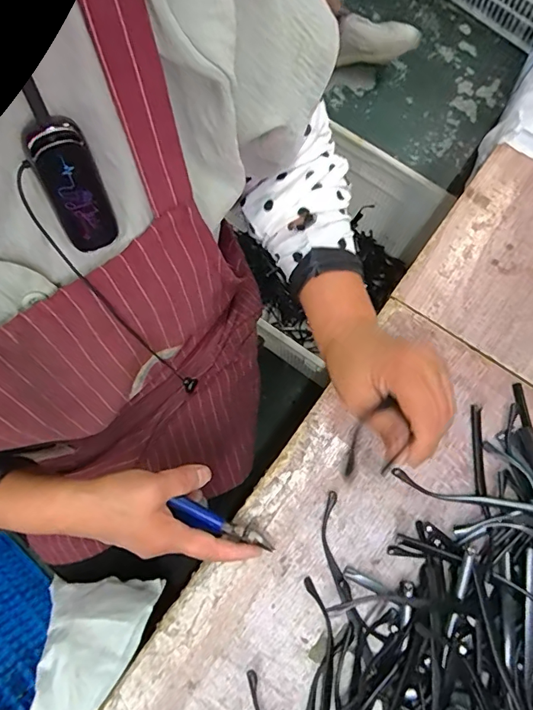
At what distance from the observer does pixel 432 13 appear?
54.35 inches

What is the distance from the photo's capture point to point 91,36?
0.188 meters

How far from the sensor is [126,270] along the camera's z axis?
10.08 inches

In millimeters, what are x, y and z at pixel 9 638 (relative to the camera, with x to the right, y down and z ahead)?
(-470, 519, 851)

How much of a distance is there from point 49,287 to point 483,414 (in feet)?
1.151

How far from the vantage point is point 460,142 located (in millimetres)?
1290

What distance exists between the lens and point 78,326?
0.264 metres

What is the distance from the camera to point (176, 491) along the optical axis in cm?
35.2

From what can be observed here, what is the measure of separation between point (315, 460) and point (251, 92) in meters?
0.281

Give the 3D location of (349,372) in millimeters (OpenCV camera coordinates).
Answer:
(57, 12, 320)

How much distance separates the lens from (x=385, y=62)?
1341mm

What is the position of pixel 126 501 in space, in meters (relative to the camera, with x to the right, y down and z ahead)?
(-0.101, 0.106, 0.336)

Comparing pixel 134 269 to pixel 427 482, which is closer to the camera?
pixel 134 269

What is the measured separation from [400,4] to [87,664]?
1.721m

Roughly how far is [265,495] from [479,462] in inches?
7.22

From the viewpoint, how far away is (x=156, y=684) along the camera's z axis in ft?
1.212

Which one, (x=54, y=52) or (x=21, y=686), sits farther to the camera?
(x=21, y=686)

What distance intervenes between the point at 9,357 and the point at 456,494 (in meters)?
0.346

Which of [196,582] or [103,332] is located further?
[196,582]

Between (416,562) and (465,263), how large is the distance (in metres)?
0.269

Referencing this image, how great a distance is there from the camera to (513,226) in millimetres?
441

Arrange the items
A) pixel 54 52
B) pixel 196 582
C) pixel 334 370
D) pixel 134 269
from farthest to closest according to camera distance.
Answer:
1. pixel 196 582
2. pixel 334 370
3. pixel 134 269
4. pixel 54 52

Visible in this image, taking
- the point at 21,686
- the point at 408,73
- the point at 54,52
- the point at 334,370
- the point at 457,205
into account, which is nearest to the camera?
the point at 54,52
